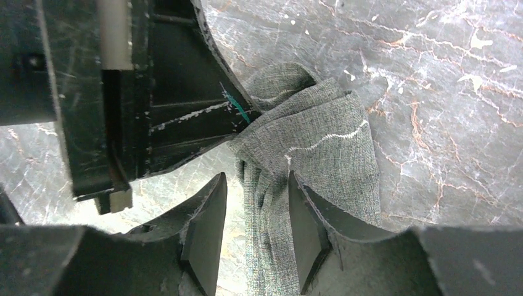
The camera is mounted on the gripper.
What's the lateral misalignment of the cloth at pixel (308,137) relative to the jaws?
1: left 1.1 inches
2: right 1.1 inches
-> 2
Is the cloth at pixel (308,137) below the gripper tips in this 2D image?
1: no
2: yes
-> 1
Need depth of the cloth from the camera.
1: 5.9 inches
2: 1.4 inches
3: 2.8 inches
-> 1
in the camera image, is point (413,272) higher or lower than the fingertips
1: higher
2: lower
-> 2
